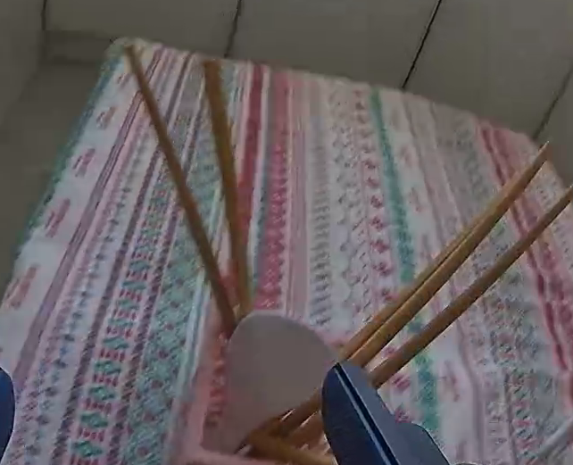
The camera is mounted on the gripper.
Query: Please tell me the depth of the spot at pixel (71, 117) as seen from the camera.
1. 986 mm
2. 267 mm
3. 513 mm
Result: 1
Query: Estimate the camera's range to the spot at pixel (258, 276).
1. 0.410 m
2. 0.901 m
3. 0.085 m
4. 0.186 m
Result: 1
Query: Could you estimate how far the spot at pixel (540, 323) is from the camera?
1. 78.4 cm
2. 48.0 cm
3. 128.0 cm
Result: 2
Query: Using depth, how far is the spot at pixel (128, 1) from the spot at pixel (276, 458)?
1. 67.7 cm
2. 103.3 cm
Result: 2
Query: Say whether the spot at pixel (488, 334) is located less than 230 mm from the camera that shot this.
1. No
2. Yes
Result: 1
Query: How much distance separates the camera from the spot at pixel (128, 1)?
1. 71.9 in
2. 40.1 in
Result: 2
